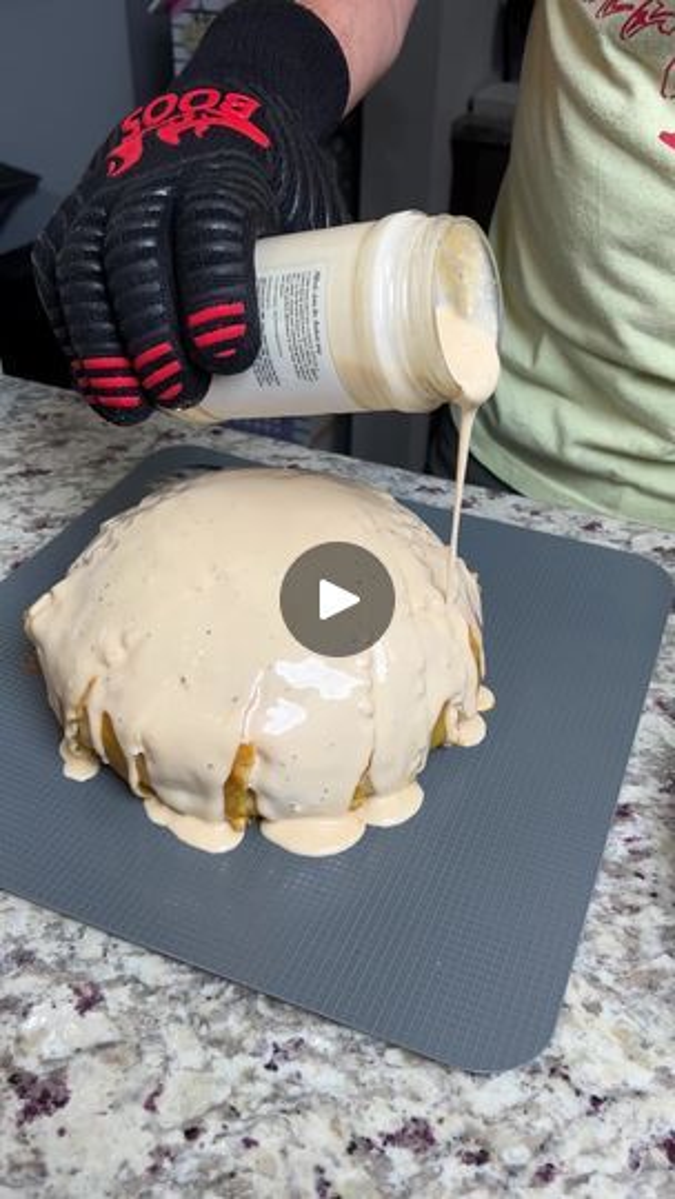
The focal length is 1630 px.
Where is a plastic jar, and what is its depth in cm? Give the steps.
Pixel: (360, 318)
Edge pixels: (176, 414), (489, 252)
Span in the image = sqrt((489 - 176)**2 + (414 - 252)**2) = 352 px
Actual span ~ 16.7 cm
Depth = focal length * actual span / span in the image = 1630 * 16.7 / 352 = 77.3 cm
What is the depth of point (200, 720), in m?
0.80
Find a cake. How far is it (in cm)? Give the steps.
Pixel: (238, 669)
Edge pixels: (25, 625), (487, 696)
Span in the image = sqrt((487 - 25)**2 + (696 - 625)**2) = 467 px
Actual span ~ 23.5 cm
Depth = focal length * actual span / span in the image = 1630 * 23.5 / 467 = 82.0 cm
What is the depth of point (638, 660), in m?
0.91
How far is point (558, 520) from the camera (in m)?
1.03
